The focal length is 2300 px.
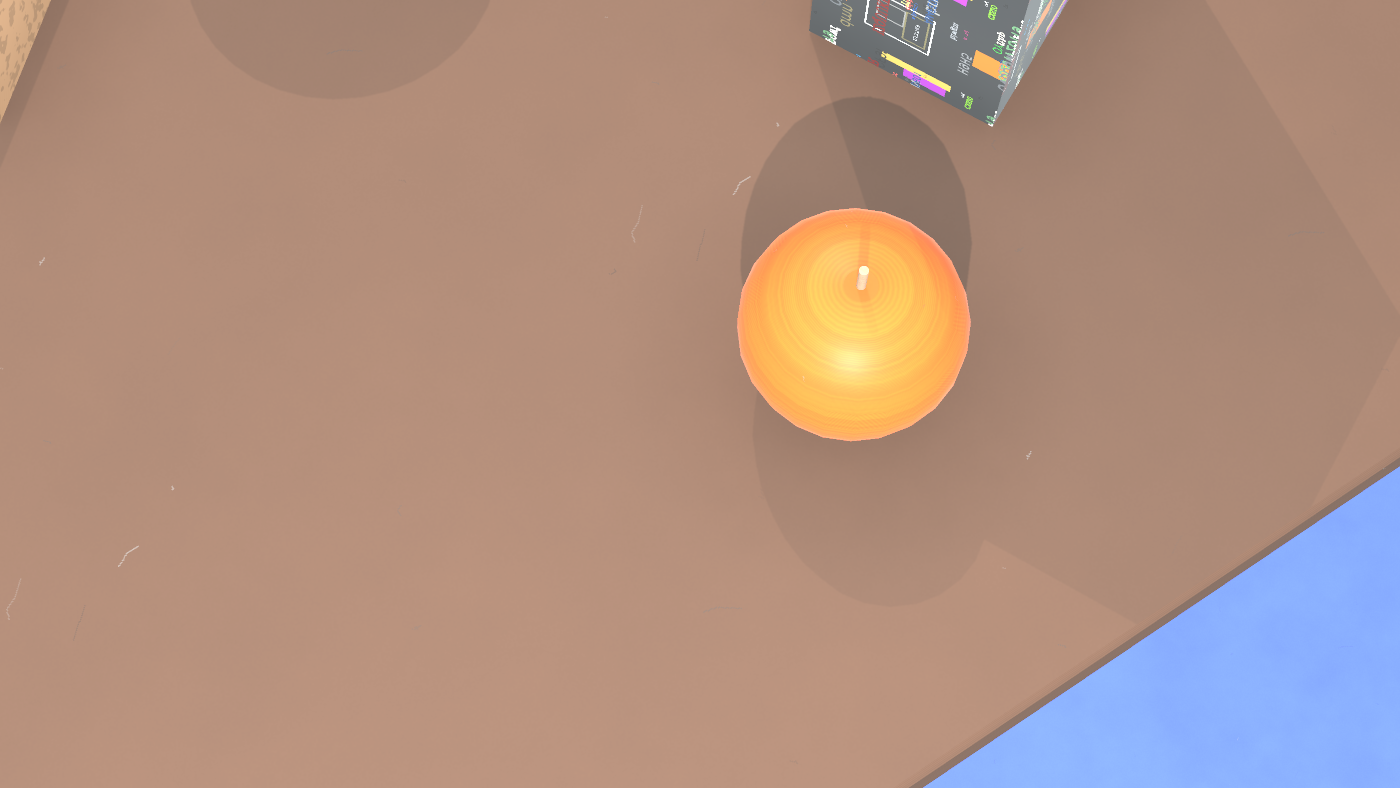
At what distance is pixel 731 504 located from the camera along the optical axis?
61.9cm

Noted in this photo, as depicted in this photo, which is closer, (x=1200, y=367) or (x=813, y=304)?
(x=813, y=304)

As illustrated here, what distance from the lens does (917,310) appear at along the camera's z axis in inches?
22.85

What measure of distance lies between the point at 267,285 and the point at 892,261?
178mm

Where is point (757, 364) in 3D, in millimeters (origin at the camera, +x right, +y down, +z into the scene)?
(15, -8, 593)

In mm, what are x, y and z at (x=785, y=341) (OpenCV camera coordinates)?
(22, -13, 583)

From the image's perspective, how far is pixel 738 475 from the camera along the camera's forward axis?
2.040 ft

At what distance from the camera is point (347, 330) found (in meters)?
0.634

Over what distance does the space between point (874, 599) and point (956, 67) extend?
0.489 ft

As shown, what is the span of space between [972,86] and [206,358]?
225 millimetres

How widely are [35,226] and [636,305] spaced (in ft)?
0.557

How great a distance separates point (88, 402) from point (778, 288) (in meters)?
0.193

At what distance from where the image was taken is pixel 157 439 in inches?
24.56

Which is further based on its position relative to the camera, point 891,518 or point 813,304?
point 891,518

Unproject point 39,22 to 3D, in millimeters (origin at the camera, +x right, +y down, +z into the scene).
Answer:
(-190, -107, 662)

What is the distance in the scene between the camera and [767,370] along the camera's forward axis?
590 millimetres

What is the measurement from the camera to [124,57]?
2.169ft

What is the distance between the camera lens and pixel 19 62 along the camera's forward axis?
655 millimetres

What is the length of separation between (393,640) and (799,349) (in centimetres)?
13.3

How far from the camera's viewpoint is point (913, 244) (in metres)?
0.589
